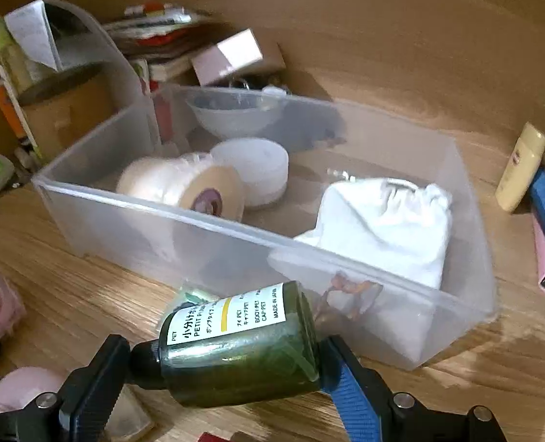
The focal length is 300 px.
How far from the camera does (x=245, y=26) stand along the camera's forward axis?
11.43 inches

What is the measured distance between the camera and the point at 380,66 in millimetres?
276

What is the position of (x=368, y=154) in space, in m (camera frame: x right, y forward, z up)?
(0.080, 0.237, 0.056)

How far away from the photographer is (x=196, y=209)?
0.161m

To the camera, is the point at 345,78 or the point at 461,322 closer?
the point at 461,322

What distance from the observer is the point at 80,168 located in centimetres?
17.5

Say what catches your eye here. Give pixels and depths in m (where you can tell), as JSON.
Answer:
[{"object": "green bottle", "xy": [242, 349], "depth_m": 0.086}, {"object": "clear bin", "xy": [276, 252]}]

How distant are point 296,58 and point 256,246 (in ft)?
0.888

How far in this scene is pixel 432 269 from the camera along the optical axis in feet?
0.461

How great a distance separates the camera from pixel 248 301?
97mm

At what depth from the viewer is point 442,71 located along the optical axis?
25.1 cm

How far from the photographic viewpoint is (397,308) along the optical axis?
0.112 meters

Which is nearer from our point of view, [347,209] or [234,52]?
[347,209]

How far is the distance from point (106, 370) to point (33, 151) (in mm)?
404

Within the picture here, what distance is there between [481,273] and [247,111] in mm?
214

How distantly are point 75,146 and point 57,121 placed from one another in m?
0.052

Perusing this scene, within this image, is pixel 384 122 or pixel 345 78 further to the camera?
pixel 345 78

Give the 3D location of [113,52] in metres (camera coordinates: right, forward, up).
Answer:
(-0.135, 0.217, 0.163)
